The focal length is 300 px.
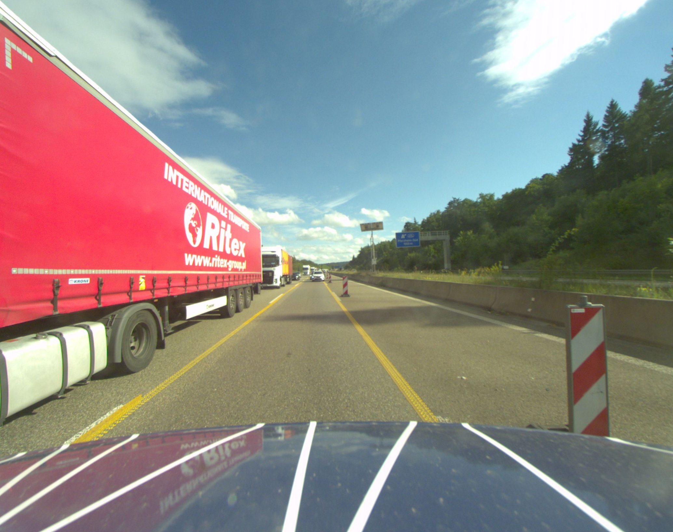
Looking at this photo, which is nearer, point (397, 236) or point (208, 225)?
point (208, 225)

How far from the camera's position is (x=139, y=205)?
15.0 feet

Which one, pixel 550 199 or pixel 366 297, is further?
pixel 550 199

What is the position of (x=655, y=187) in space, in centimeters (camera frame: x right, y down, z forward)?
(2909, -717, 2993)

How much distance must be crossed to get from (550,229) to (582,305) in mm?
39935

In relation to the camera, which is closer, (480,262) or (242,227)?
(242,227)

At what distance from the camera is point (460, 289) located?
13219 mm

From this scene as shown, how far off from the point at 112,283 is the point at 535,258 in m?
56.2

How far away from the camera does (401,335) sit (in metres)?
7.43

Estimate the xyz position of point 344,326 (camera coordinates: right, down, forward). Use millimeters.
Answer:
(190, 1778, 8650)

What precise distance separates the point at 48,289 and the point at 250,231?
10.4 m

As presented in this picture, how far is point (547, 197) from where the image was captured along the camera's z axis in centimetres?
8036

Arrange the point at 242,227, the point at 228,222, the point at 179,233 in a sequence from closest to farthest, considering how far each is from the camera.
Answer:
1. the point at 179,233
2. the point at 228,222
3. the point at 242,227

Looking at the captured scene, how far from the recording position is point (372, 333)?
303 inches

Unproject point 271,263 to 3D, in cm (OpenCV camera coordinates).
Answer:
(-641, -27, 2813)

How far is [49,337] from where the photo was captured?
3751mm

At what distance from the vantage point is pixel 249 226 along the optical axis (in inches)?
506

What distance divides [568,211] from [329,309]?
159 ft

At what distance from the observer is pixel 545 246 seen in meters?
40.8

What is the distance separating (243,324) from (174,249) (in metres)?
4.24

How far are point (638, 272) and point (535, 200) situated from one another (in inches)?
2726

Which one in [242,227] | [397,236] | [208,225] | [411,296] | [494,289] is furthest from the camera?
[397,236]

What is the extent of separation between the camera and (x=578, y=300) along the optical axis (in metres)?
7.47
